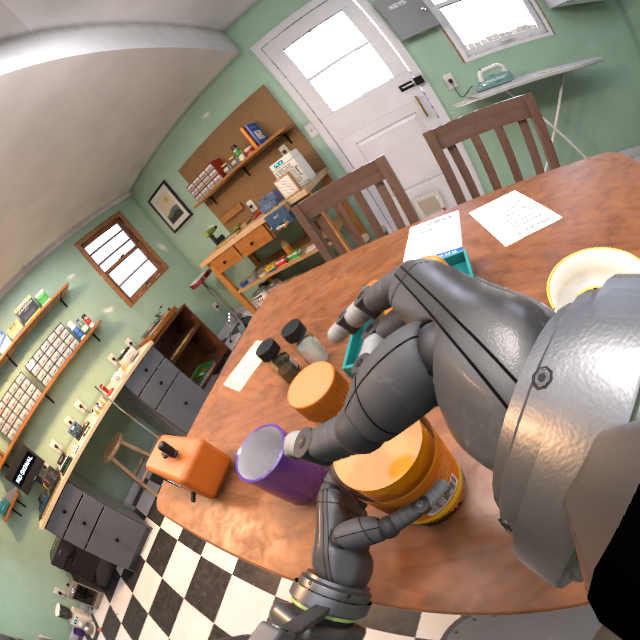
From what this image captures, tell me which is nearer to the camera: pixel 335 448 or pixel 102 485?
pixel 335 448

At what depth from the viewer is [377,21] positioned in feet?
4.026

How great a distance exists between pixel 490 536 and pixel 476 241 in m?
0.505

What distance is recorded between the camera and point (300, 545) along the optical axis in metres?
0.284

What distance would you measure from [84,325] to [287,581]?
2419 mm

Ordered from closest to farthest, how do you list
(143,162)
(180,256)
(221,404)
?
1. (221,404)
2. (143,162)
3. (180,256)

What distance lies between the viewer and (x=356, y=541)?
0.547ft

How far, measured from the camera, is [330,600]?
0.137 m

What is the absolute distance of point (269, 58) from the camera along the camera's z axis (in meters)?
1.575

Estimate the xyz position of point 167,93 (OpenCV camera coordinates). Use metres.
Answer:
(-1.102, -1.637, 1.473)

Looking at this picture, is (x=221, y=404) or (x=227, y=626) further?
(x=227, y=626)

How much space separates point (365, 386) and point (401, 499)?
0.459ft

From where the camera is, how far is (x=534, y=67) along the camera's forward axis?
1.097m

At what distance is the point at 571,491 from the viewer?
0.83 inches

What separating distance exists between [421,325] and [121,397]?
2.662m

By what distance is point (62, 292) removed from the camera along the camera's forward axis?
73.38 inches

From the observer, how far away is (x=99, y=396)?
2048mm

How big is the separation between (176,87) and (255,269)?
183.4 cm

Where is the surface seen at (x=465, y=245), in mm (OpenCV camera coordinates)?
(290, -149, 524)

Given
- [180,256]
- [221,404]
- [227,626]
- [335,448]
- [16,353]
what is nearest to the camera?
[335,448]

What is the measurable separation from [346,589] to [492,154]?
245.8 cm

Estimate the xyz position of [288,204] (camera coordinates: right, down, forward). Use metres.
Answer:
(-0.205, -0.752, 1.806)

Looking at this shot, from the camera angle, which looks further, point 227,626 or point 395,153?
point 395,153
